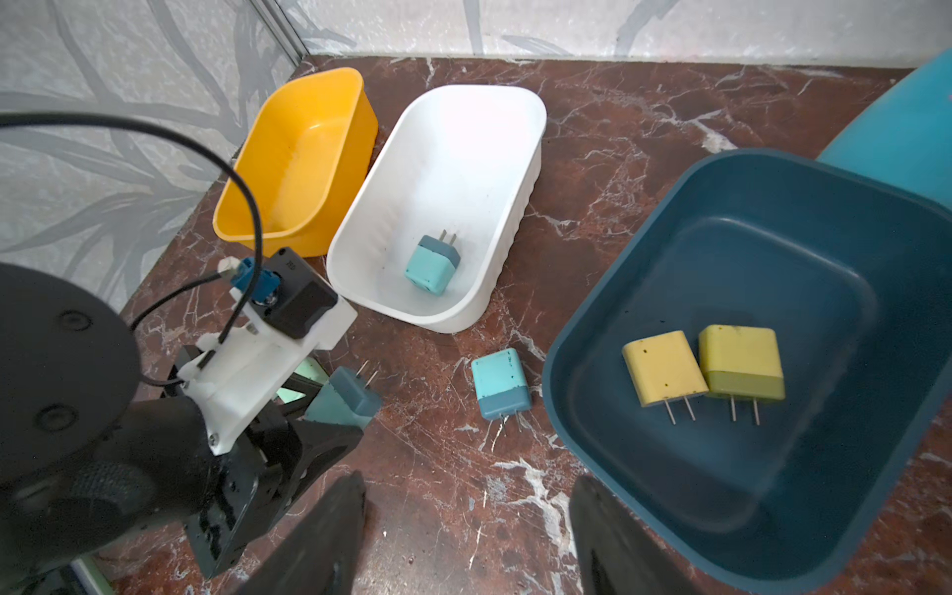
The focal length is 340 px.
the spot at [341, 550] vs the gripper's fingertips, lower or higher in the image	lower
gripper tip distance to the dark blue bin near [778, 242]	321 millimetres
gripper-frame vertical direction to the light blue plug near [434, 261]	down
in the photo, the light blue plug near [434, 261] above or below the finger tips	above
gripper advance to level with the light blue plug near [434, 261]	248 millimetres
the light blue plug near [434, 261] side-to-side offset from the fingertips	33 millimetres to the left
